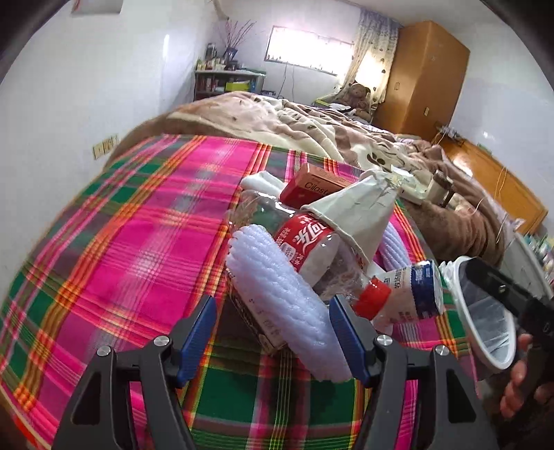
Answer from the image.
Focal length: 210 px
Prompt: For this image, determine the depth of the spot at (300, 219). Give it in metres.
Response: ~0.163 m

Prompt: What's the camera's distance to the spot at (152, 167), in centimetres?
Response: ~29.6 cm

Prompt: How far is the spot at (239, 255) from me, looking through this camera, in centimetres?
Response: ~12.8 cm

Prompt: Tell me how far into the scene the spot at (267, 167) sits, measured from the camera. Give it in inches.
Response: ~14.0 in

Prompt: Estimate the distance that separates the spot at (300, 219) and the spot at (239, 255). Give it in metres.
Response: ~0.060 m

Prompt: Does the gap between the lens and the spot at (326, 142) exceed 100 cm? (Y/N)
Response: N

